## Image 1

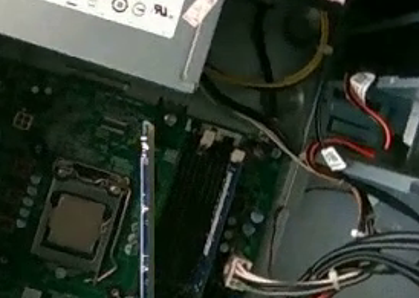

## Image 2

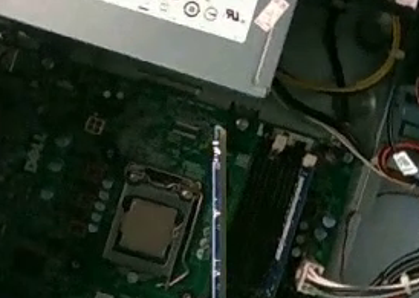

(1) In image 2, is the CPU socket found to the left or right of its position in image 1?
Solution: right
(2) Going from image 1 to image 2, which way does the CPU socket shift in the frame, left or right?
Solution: right
